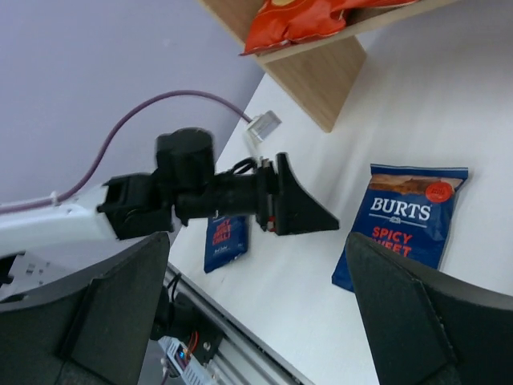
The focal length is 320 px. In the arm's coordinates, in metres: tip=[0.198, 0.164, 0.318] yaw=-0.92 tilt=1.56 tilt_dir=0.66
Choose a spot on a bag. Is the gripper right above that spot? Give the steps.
Bag: at (406, 208)
Spot straight below the gripper: (462, 351)
Offset right in the picture ≈ 0.005 m (measured in the arm's xy plane; from this camera angle, the point appears left of the landing spot)
Offset up in the picture ≈ 0.171 m
Picture right, in the arm's axes = (cos(yaw), sin(yaw)) = (cos(-0.92), sin(-0.92)) = (0.606, -0.796)
Picture up, in the arm's axes = (-sin(yaw), cos(yaw)) = (0.796, 0.606)
Move = offset right * picture right + offset up * picture up = 0.005 * (0.606, -0.796) + 0.171 * (0.796, 0.606) = (0.139, 0.100) m
Target = tip + move = (0.198, 0.164) + (0.139, 0.100) = (0.337, 0.264) m
Length of the move = sqrt(0.139^2 + 0.100^2) = 0.171 m
Lined up (within 0.02 m)? 0.171 >= 0.02, so no
